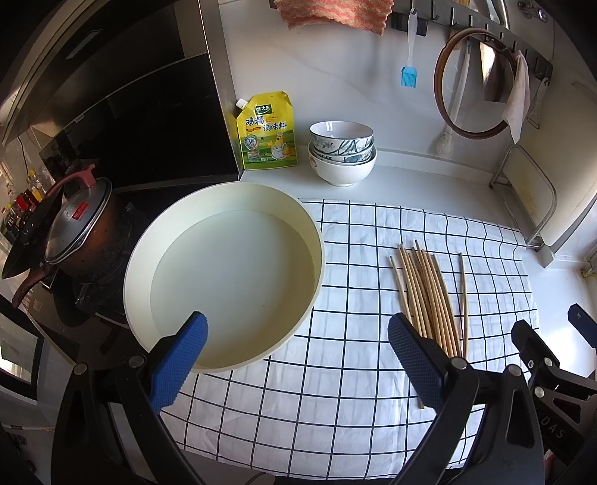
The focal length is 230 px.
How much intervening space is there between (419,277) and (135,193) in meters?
0.723

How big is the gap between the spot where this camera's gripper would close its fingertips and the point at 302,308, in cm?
16.2

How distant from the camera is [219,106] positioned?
35.3 cm

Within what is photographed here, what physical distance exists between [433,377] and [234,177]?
518 mm

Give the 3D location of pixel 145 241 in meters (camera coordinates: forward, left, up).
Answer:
(0.310, 0.245, 0.012)

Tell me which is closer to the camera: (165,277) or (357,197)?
(165,277)

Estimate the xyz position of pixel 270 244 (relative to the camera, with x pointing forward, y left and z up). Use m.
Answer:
(0.348, 0.042, 0.007)

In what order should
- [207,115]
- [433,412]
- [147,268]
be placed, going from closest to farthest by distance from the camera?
[433,412], [147,268], [207,115]

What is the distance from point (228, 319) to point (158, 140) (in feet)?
1.427

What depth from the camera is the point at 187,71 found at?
0.929ft

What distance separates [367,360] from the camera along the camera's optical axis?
0.858ft

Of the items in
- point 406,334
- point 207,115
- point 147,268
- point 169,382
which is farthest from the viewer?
point 207,115

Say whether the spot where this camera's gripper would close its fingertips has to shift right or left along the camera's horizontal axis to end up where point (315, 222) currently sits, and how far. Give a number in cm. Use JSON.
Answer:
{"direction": "right", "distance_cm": 2.3}

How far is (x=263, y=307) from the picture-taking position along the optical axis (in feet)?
0.953

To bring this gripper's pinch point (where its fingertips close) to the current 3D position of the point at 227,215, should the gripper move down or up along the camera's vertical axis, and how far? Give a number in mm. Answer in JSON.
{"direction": "up", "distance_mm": 95}

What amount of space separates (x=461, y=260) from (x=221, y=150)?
522 mm

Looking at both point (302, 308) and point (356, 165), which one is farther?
point (356, 165)

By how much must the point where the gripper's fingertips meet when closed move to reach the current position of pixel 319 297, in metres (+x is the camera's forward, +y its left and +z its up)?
(0.189, -0.032, -0.033)

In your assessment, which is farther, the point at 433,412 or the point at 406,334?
the point at 433,412

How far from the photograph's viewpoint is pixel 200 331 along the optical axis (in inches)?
3.90

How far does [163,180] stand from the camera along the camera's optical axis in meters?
0.515

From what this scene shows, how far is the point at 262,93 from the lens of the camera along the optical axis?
0.398m

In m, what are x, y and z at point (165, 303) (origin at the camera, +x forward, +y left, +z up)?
(0.298, 0.199, -0.082)

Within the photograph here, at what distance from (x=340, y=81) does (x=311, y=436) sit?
585 millimetres

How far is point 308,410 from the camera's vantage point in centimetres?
22.9

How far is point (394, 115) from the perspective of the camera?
39.8 cm

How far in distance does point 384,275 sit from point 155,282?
0.365 metres
